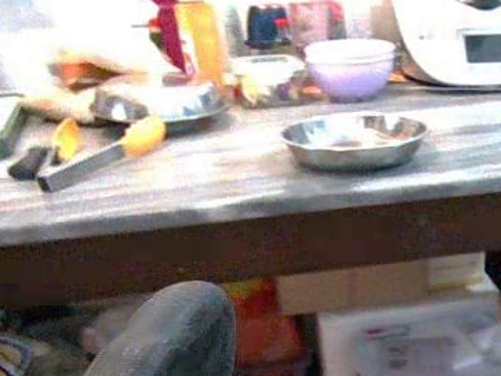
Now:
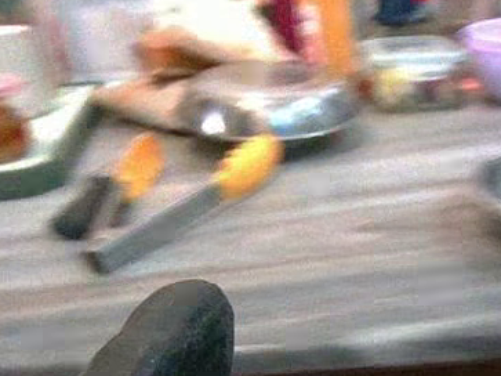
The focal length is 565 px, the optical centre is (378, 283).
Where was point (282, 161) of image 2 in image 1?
[169, 136]
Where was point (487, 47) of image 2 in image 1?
[318, 60]
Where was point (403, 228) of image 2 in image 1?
[243, 163]
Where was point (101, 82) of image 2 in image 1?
[22, 96]
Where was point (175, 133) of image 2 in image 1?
[90, 125]
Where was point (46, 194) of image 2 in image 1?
out of view
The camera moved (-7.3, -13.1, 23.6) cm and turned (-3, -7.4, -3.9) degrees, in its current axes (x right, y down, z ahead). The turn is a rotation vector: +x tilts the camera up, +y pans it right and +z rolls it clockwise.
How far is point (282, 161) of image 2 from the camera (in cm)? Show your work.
In image 1: (169, 136)
Lens distortion: small
Corrected for the turn = (169, 136) rotated by (3, 7.4, 3.9) degrees = (257, 99)
Disparity in y = 99 − 161 = -62 px
Pixels from centre = 99 − 283 = -184 px
Depth = (focal length × move down − pixels from centre × move ahead) / disparity = (565 × (-13.1) − (-184) × 23.6) / (-62) = (-7401.5 − (-4342.4)) / (-62) = -3059.1 / (-62) = 49.3 cm
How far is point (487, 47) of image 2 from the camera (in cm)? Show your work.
In image 1: (318, 60)
Lens distortion: small
Corrected for the turn = (318, 60) rotated by (3, 7.4, 3.9) degrees = (407, 25)
Disparity in x = 407 − 487 = -80 px
Pixels from centre = 407 − 378 = 29 px
Depth = (focal length × move right − pixels from centre × move ahead) / disparity = (565 × (-7.3) − 29 × 23.6) / (-80) = (-4124.5 − 684.4) / (-80) = -4808.9 / (-80) = 60.1 cm
